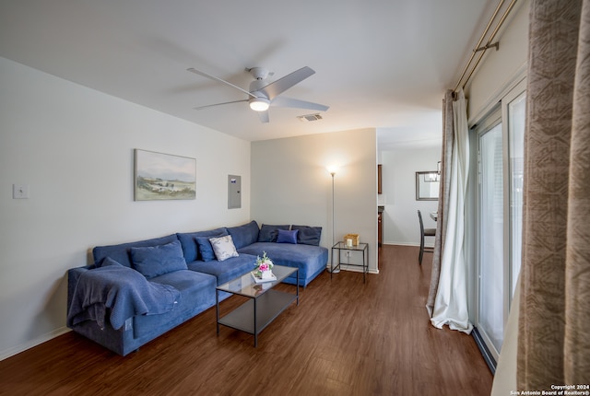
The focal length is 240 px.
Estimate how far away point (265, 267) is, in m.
2.812
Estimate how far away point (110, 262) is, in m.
2.537
